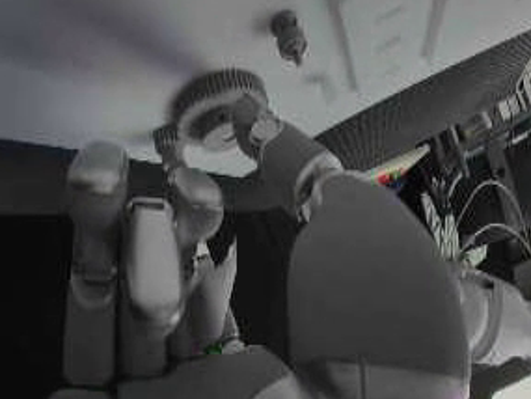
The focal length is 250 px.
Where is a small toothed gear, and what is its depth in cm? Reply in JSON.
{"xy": [204, 110], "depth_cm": 13.5}
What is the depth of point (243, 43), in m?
0.115
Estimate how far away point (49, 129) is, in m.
0.115
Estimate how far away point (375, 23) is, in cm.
11.2
